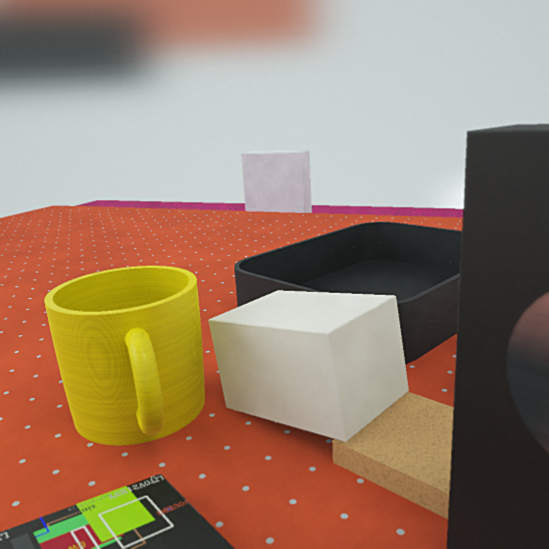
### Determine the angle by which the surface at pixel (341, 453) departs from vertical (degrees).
About 0 degrees

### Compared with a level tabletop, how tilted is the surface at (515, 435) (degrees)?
About 90 degrees

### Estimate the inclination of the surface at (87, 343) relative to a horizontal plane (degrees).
About 89 degrees

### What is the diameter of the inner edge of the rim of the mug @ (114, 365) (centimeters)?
About 6.6 centimetres

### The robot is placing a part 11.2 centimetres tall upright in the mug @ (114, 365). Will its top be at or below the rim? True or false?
False

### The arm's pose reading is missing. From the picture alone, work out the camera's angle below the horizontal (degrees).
About 18 degrees

